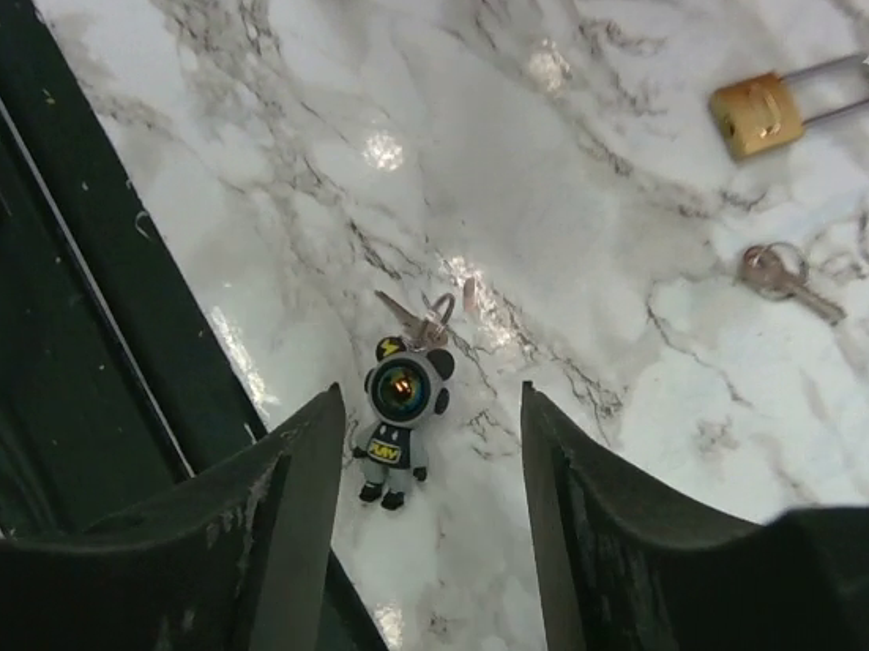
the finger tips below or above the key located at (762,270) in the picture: below
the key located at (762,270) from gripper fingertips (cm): 15.9
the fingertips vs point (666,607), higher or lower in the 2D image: higher
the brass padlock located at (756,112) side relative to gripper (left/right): right
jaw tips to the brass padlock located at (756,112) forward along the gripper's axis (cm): 13.8
